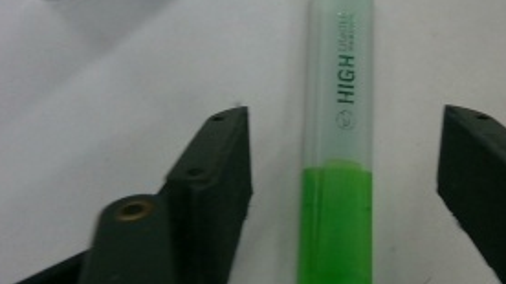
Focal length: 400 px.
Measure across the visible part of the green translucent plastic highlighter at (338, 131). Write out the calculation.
Actual size: about 2.4 cm
Edges: (307, 131), (371, 131)
Apparent size = 371 - 307 = 64 px
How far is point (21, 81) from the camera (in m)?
0.14
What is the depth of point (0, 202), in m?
0.12
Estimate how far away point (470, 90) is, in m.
0.17
